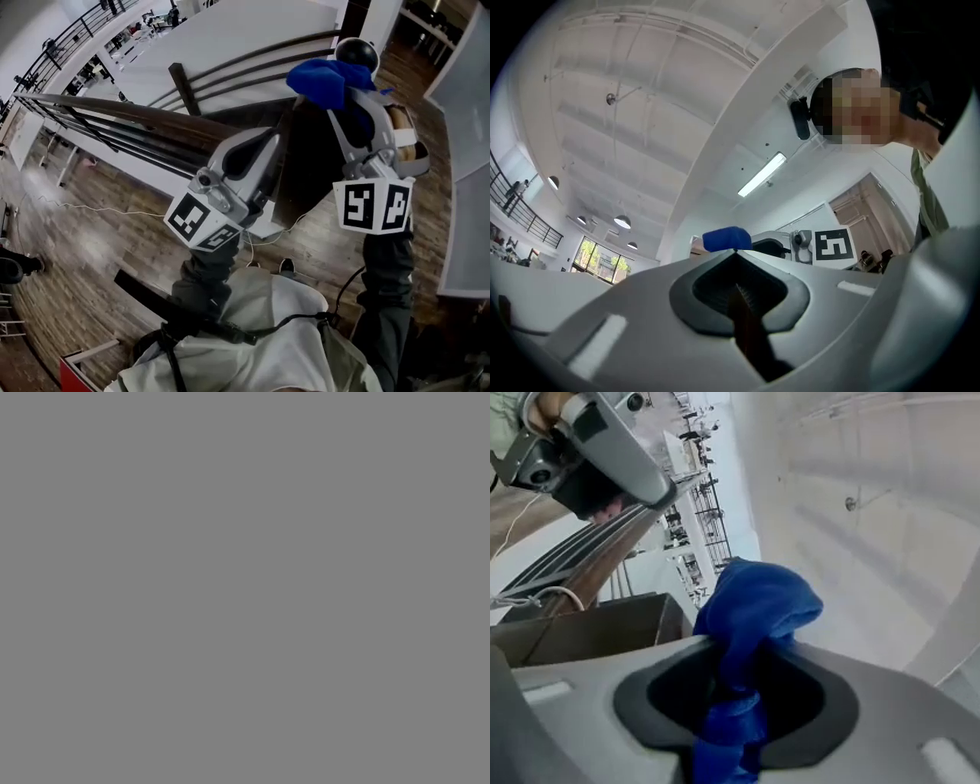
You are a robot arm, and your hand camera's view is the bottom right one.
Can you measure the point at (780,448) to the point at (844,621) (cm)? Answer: 495.0
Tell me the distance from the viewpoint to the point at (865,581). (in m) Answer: 2.837
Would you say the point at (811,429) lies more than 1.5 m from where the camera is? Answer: yes
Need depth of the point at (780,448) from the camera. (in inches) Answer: 152.3
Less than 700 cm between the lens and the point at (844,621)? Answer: yes
